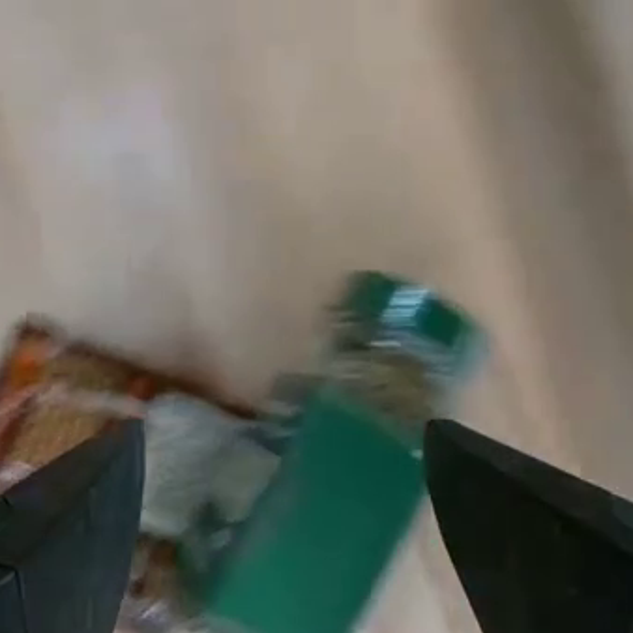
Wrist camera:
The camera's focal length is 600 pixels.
- To slide the brown-orange pouch at (51, 416) away from the centre of the photo, which side of it should I push, left or right?
- right
- With a horizontal ruler's zero at the left edge of the photo, which has the smaller reading, the green-lidded jar at (343, 495) or the brown-orange pouch at (51, 416)?
- the brown-orange pouch
